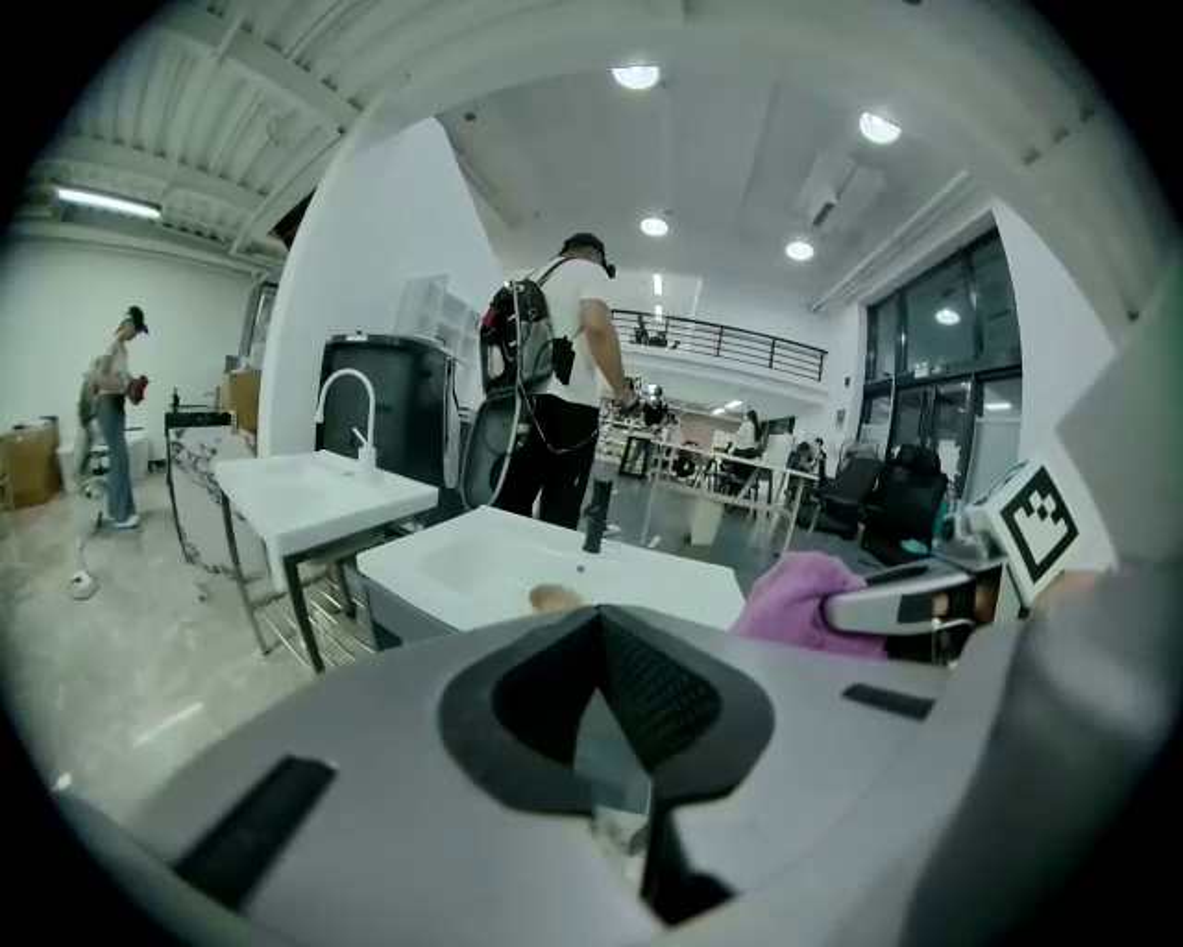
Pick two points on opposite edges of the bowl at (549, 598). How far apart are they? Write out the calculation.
Actual size ≈ 8.8 cm
Edges: (529, 598), (581, 598)
Size in the image = 581 - 529 = 52 px
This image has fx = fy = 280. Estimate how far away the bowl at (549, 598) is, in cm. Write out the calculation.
Depth = focal length * actual size / size in the image = 280 * 8.8 / 52 = 47.4 cm
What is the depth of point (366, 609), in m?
0.353
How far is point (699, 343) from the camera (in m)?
4.940
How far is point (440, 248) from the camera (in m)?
1.880
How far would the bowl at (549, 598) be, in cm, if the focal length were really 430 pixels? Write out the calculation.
Depth = focal length * actual size / size in the image = 430 * 8.8 / 52 = 72.8 cm
